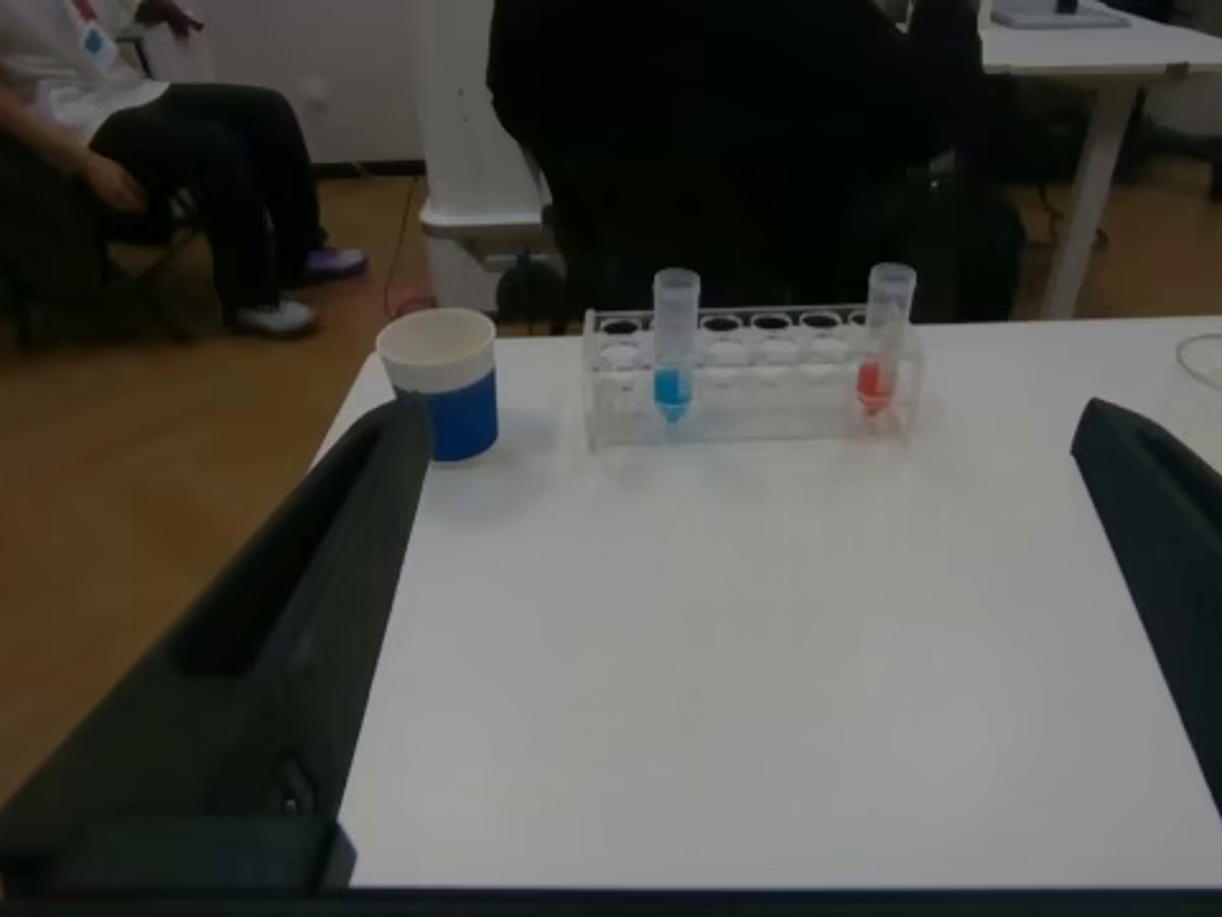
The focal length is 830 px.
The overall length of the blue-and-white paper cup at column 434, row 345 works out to 104 mm.
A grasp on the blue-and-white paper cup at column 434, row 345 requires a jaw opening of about 63 mm.
